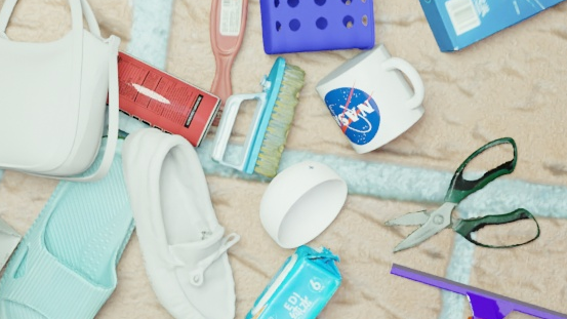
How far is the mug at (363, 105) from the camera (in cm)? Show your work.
Endpoints: (336, 123), (417, 71)
True size ~ 10.7 cm
Size in the image = sqrt((417 - 336)**2 + (123 - 71)**2) = 96 px
Focal length ~ 940 px
Depth = focal length * true size / size in the image = 940 * 10.7 / 96 = 104.8 cm
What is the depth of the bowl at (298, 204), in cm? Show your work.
Endpoints: (333, 170), (269, 235)
True size ~ 10.4 cm
Size in the image = sqrt((333 - 269)**2 + (235 - 170)**2) = 91 px
Depth = focal length * true size / size in the image = 940 * 10.4 / 91 = 107.4 cm
